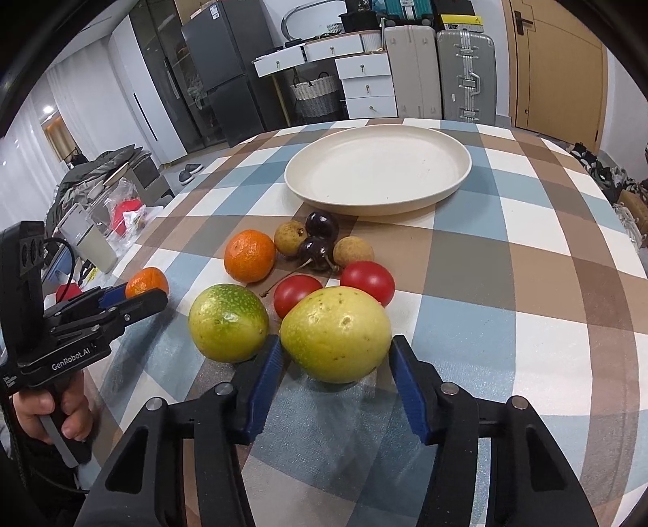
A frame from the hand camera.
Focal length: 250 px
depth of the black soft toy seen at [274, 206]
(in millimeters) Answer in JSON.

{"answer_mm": null}

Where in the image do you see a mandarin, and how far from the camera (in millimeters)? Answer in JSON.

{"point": [146, 282], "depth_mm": 160}

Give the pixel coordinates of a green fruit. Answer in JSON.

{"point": [228, 322]}

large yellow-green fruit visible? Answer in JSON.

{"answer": true}

